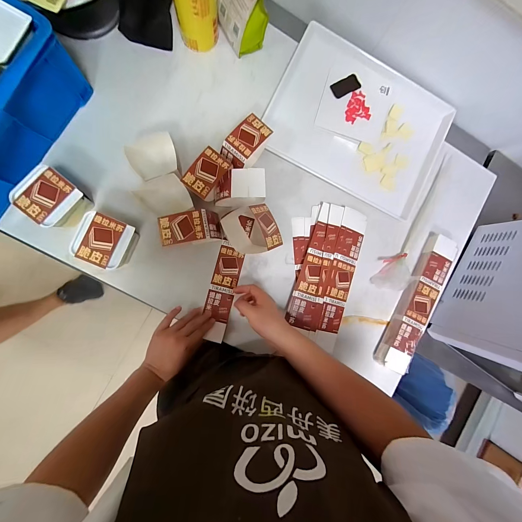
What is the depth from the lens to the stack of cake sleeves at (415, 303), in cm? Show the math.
Edge pixels: (447, 238), (387, 367)
Physical size parallel to the image plane ≈ 35.2 cm
Apparent size = √((447 - 387)² + (367 - 238)²) = 142 px
Focal length ≈ 250 px
Distance from the camera = focal length · physical size / apparent size = 250 · 35.2 / 142 = 62.0 cm
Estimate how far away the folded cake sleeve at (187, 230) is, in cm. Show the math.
Edge pixels: (158, 230), (220, 223)
Physical size parallel to the image plane ≈ 13.2 cm
Apparent size = √((220 - 158)² + (230 - 223)²) = 62 px
Distance from the camera = focal length · physical size / apparent size = 250 · 13.2 / 62 = 53.2 cm
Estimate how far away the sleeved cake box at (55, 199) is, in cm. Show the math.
Edge pixels: (27, 175), (78, 219)
Physical size parallel to the image plane ≈ 13.4 cm
Apparent size = √((78 - 27)² + (219 - 175)²) = 67 px
Distance from the camera = focal length · physical size / apparent size = 250 · 13.4 / 67 = 50.0 cm
